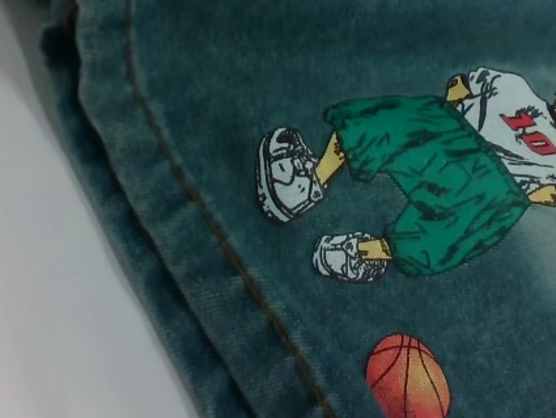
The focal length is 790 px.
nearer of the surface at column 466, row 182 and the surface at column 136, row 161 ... the surface at column 136, row 161
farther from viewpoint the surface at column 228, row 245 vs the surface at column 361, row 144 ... the surface at column 361, row 144
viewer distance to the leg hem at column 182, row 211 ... 200 millimeters
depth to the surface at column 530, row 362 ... 244 millimeters
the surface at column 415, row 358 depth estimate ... 223 millimeters
